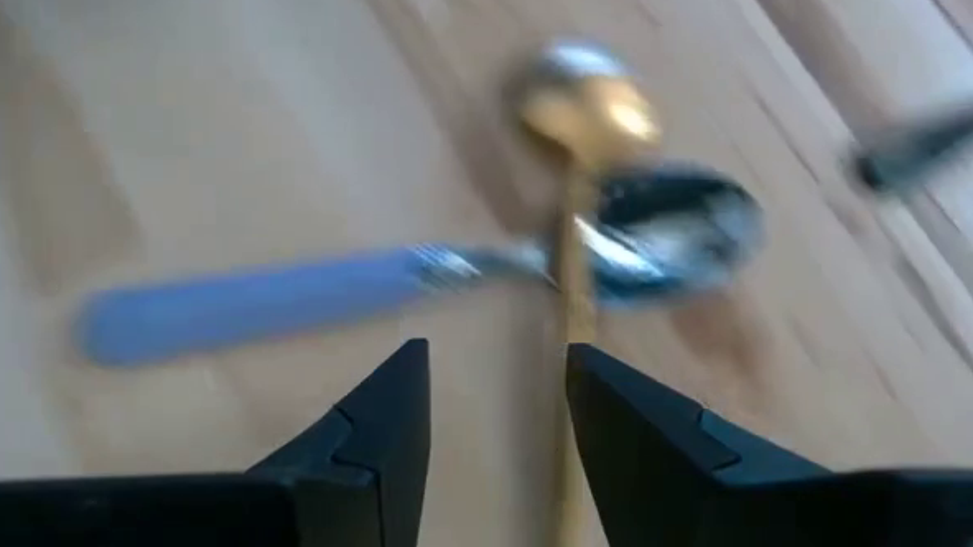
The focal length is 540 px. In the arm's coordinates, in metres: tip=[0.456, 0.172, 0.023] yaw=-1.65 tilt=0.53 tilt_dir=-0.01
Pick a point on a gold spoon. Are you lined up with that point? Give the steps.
Gold spoon: pixel (581, 106)
Where the gripper would land: (509, 362)
Offset right in the image ≈ 0.019 m
Offset up in the image ≈ 0.066 m
Image right, in the arm's axes = (cos(yaw), sin(yaw)) = (cos(-1.65), sin(-1.65)) = (-0.079, -0.997)
Image up, in the arm's axes = (-sin(yaw), cos(yaw)) = (0.997, -0.079)
Move = offset right × image right + offset up × image up = 0.019 × (-0.079, -0.997) + 0.066 × (0.997, -0.079) = (0.064, -0.024) m
Goal = tip + move = (0.456, 0.172) + (0.064, -0.024) = (0.520, 0.148) m
Distance to move = √(0.064² + (-0.024)²) = 0.068 m
Lined up (within 0.02 m)? 0.068 ≥ 0.02, so no
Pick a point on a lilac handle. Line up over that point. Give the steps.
Lilac handle: pixel (144, 325)
Where the gripper would land: (509, 362)
Offset right in the image ≈ -0.093 m
Offset up in the image ≈ 0.009 m
Image right, in the arm's axes = (cos(yaw), sin(yaw)) = (cos(-1.65), sin(-1.65)) = (-0.079, -0.997)
Image up, in the arm's axes = (-sin(yaw), cos(yaw)) = (0.997, -0.079)
Move = offset right × image right + offset up × image up = -0.093 × (-0.079, -0.997) + 0.009 × (0.997, -0.079) = (0.016, 0.092) m
Goal = tip + move = (0.456, 0.172) + (0.016, 0.092) = (0.472, 0.264) m
Distance to move = √(0.016² + 0.092²) = 0.093 m
Lined up to begin with (within 0.02 m)? 0.093 ≥ 0.02, so no
